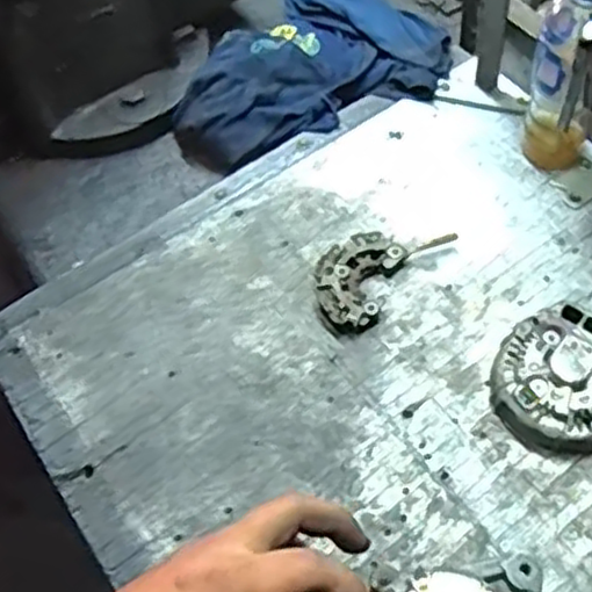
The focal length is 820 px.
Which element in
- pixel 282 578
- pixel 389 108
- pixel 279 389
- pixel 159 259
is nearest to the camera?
pixel 282 578

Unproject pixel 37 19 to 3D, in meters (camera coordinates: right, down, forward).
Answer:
(-0.238, -0.256, 0.756)

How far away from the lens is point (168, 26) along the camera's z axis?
0.883m

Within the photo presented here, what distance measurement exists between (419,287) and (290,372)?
0.138 metres

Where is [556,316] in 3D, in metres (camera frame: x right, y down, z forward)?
(0.211, 0.017, 0.653)

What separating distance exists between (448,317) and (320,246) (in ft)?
0.450

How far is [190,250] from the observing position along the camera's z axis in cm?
77.0

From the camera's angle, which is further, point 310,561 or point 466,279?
point 466,279

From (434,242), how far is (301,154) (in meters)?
0.180

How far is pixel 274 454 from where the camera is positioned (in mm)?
649

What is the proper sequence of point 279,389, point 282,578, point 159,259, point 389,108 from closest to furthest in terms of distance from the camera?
point 282,578
point 279,389
point 159,259
point 389,108

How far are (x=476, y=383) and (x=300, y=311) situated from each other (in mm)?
166

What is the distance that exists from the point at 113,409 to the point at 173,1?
44.1 cm

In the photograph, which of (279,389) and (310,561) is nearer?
(310,561)

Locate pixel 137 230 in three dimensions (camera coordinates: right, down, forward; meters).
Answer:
(-0.157, -0.065, 0.815)

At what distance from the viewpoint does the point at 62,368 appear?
0.714 metres

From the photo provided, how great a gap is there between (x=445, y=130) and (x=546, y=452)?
34.8cm

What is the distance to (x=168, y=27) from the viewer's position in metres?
0.883

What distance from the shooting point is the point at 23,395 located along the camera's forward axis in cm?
70.5

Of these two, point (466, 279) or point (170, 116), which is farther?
point (170, 116)

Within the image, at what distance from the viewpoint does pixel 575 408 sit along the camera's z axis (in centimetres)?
61.3

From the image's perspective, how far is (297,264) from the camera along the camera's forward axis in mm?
753

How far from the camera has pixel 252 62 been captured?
848 mm
